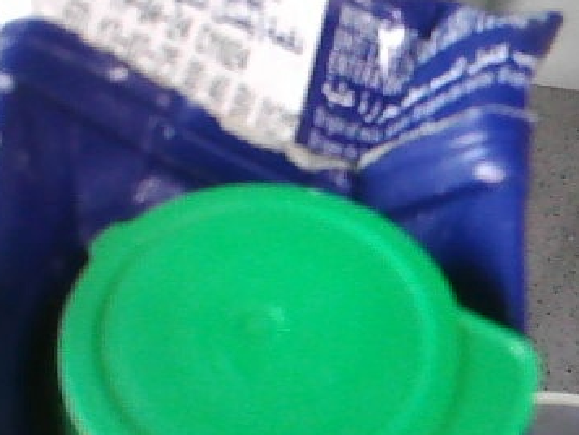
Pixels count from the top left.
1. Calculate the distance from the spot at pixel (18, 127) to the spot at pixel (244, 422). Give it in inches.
1.2 inches
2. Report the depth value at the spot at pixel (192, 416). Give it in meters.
0.063 meters
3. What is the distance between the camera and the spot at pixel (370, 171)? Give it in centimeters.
8.2 centimeters
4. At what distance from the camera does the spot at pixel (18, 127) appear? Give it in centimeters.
6.8 centimeters
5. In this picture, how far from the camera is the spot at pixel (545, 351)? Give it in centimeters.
35.0 centimeters
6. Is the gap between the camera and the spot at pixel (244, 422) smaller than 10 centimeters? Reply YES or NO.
YES
